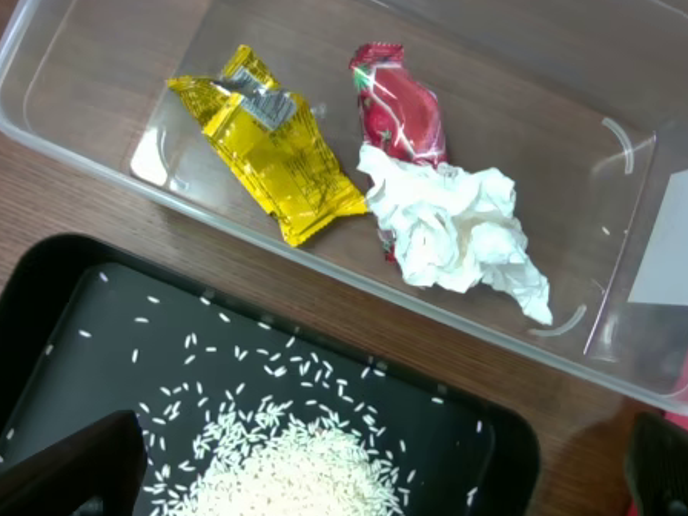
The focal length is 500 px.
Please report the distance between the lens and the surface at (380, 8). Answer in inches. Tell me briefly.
From the viewpoint of this photo, the surface at (380, 8) is 12.2 inches away.

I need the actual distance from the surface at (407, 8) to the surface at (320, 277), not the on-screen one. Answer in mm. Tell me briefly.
Going straight from the surface at (407, 8) to the surface at (320, 277) covers 174 millimeters.

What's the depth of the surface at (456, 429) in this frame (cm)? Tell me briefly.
From the viewpoint of this photo, the surface at (456, 429) is 27.9 centimeters away.

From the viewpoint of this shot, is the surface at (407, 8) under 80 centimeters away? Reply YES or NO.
YES

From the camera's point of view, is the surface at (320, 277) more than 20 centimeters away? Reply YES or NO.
YES

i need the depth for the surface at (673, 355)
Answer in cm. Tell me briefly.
Along the camera's viewing axis, the surface at (673, 355) is 21.8 centimeters out.

